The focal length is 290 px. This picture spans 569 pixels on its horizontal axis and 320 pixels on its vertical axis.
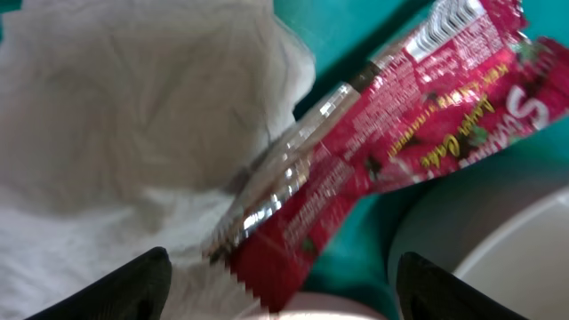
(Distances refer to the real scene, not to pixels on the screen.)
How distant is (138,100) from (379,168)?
9.3 cm

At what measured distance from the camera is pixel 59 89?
99 mm

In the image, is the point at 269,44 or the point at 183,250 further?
the point at 183,250

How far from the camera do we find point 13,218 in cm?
11.3

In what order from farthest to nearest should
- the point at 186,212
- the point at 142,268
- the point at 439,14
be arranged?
1. the point at 186,212
2. the point at 439,14
3. the point at 142,268

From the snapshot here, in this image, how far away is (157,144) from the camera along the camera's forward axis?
0.365 ft

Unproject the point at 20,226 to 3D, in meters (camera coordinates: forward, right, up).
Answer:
(0.115, -0.106, -0.026)

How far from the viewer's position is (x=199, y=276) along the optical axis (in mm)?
135

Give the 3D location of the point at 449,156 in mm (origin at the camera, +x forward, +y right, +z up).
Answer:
(109, 62, 2)

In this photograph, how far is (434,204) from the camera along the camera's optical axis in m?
0.127

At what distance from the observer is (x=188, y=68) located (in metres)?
0.103

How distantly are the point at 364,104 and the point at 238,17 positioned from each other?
0.054 meters

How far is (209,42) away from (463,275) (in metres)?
0.116

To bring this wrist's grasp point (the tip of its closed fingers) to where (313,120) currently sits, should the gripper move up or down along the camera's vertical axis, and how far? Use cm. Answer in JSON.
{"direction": "up", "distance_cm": 4.9}

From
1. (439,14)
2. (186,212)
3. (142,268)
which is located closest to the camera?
(142,268)

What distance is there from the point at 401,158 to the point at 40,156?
136 millimetres

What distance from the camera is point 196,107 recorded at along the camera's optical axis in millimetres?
108

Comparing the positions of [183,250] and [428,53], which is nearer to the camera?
[428,53]

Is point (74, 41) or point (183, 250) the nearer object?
point (74, 41)

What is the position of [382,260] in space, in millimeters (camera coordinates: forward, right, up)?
(149, 50, -51)

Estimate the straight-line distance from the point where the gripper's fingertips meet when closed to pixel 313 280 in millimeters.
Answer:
61

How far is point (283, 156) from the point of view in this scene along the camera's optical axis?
0.110 meters

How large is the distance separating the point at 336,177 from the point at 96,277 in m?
0.116

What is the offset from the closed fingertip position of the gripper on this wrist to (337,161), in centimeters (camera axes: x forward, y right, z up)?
(1.4, 2.0, 3.4)

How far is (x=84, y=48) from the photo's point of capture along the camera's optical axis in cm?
9.6

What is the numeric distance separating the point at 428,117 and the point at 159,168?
0.106 metres

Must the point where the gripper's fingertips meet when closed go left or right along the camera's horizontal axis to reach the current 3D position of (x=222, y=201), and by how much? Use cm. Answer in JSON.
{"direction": "left", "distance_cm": 2.6}
